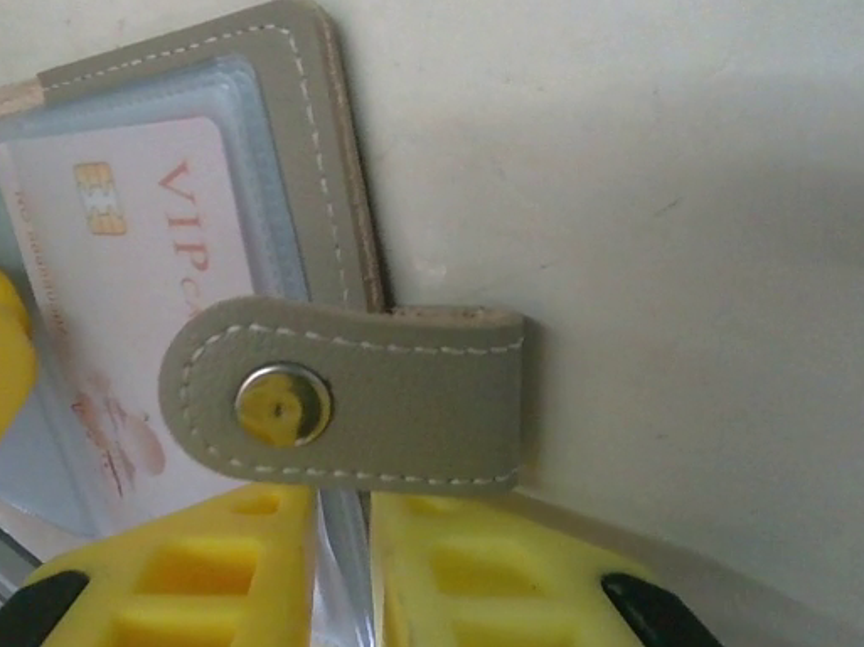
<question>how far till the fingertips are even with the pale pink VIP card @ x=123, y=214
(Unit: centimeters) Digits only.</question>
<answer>2.5</answer>
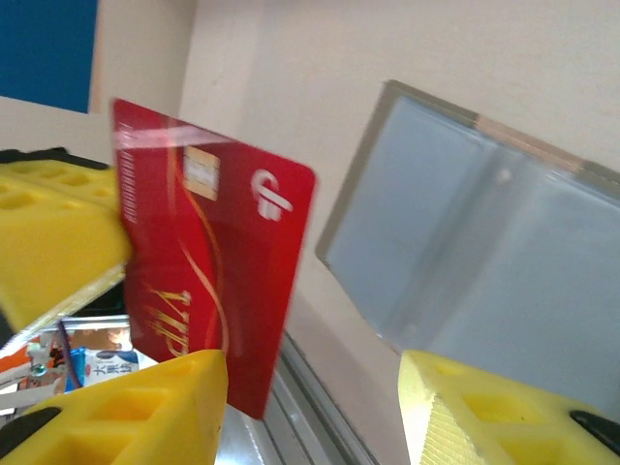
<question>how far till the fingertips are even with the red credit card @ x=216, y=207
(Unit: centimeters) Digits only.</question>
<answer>1.1</answer>
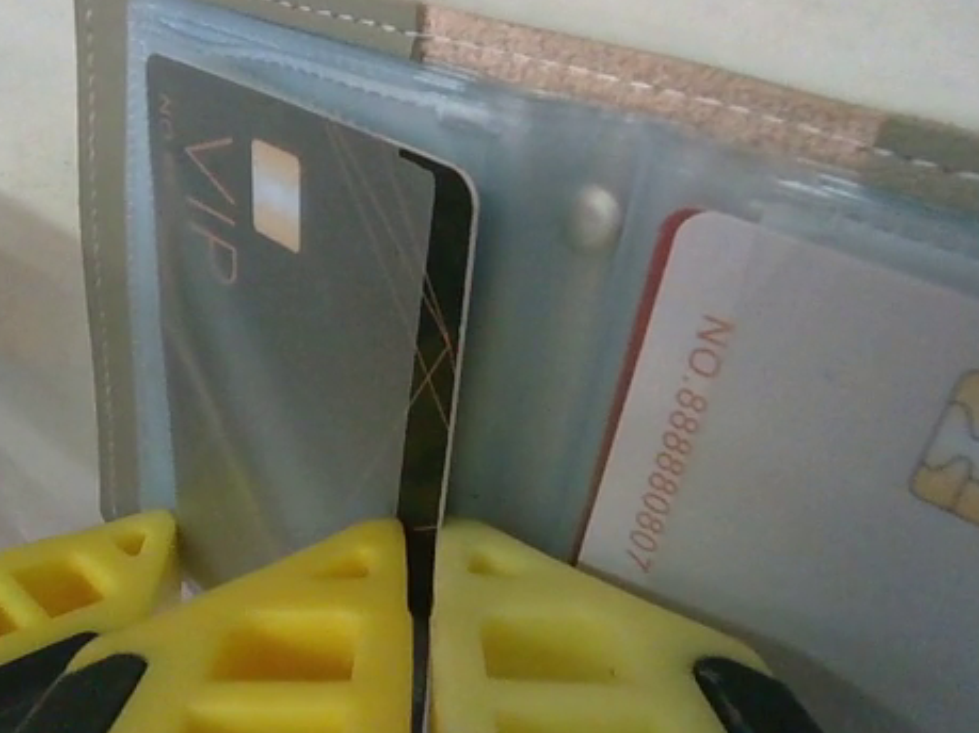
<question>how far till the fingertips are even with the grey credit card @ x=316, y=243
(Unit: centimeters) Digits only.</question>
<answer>2.5</answer>
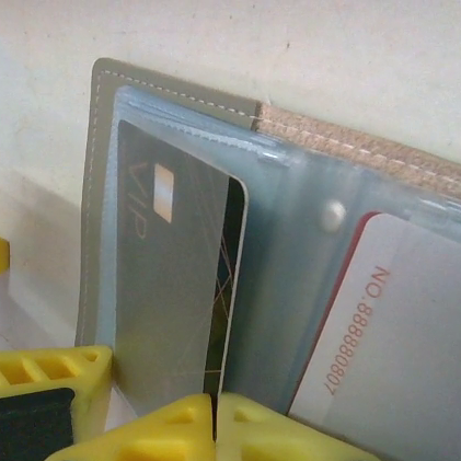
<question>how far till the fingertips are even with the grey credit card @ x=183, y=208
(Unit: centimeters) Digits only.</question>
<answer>2.7</answer>
